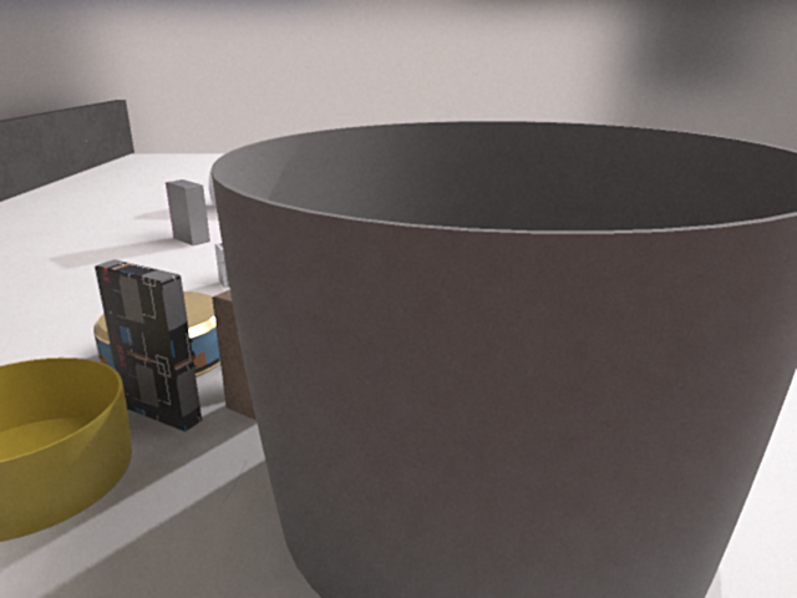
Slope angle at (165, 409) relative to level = 90°
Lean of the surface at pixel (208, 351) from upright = 0°
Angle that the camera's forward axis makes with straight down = 68°
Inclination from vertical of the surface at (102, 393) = 2°
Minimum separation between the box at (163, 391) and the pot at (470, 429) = 2.2 in
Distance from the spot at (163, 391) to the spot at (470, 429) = 9.2 in
